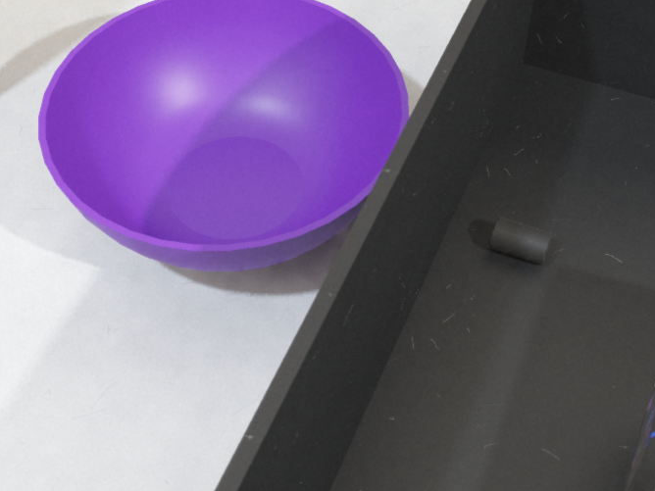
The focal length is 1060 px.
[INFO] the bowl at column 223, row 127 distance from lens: 0.51 m
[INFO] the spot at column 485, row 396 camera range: 0.42 m
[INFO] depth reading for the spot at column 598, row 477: 0.40 m
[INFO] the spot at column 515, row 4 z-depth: 0.46 m
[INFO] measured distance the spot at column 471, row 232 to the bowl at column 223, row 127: 0.13 m
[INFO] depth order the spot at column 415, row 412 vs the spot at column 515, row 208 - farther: the spot at column 515, row 208
